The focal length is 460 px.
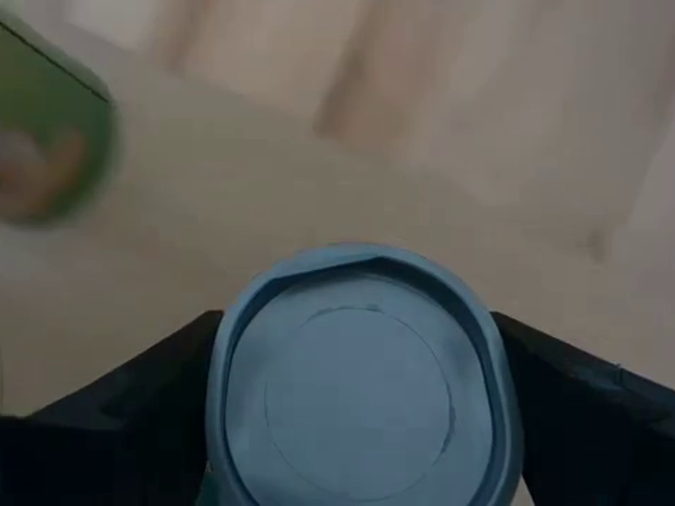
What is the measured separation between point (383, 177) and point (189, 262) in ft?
0.238

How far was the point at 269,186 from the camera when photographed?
0.512ft

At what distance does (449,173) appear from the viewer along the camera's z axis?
0.650 ft

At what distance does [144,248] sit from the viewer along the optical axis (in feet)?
0.512

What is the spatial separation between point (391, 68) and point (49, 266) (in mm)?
159

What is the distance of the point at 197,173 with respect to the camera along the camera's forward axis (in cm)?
15.7

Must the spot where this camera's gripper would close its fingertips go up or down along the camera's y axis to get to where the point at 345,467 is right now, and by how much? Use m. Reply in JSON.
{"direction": "down", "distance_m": 0.020}

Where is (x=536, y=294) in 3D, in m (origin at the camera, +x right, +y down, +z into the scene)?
(0.066, 0.014, 0.153)

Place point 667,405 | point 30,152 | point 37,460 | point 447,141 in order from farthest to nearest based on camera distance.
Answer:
1. point 447,141
2. point 30,152
3. point 667,405
4. point 37,460

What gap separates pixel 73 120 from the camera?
152 millimetres

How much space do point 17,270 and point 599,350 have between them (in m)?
0.202

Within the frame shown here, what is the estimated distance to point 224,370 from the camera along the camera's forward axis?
8.7cm

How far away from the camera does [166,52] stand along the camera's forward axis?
0.204 m

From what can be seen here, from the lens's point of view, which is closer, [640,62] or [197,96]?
[197,96]

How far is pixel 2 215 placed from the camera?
14.9 cm

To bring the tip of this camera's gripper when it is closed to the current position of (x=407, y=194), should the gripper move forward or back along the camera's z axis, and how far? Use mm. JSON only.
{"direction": "forward", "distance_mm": 46}

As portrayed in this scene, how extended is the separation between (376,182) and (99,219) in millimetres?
98

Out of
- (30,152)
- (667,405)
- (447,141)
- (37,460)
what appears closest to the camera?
(37,460)

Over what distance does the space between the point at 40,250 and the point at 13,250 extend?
0.034 feet

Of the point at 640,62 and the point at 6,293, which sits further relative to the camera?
the point at 640,62

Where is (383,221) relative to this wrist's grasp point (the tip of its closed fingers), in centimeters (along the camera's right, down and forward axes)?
(1.0, -3.1, 4.5)

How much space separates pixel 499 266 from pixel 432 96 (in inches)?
3.44

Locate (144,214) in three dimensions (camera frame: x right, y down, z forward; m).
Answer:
(-0.068, -0.014, 0.157)

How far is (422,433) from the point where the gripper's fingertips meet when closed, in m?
0.028

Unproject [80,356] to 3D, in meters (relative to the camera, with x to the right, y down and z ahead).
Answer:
(-0.091, 0.036, 0.156)

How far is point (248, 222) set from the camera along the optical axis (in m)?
0.156
